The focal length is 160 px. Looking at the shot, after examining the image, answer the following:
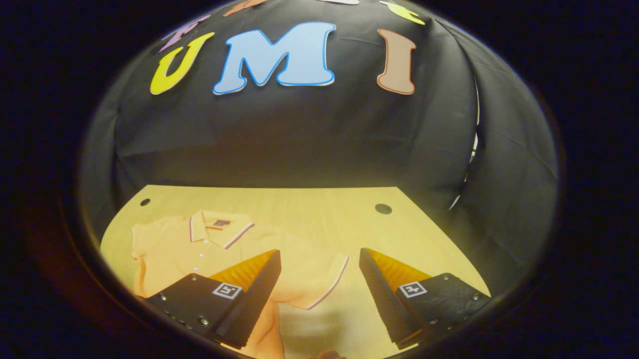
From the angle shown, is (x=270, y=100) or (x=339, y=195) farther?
(x=339, y=195)

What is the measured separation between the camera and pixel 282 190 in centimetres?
51.7

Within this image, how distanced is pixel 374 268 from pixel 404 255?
25.6 cm

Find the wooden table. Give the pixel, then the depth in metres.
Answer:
(309, 209), 0.435 metres

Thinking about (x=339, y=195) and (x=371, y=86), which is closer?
(x=371, y=86)

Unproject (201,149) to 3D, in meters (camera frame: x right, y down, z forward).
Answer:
(-0.385, -0.126, 0.399)

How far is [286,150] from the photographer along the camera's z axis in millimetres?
457

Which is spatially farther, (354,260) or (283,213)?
(283,213)

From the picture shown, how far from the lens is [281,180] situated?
51.6cm

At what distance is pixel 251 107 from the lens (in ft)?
1.191

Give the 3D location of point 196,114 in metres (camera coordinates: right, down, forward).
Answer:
(-0.385, -0.242, 0.335)

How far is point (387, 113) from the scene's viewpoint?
421mm

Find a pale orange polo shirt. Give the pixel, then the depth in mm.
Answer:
(199, 249), 242 mm

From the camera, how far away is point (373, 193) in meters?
0.537

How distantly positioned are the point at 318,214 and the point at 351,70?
0.465 m

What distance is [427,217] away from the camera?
0.408 metres

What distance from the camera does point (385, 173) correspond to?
555 mm

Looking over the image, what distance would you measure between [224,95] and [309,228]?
48.0 cm

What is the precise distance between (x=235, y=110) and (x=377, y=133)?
0.437 metres
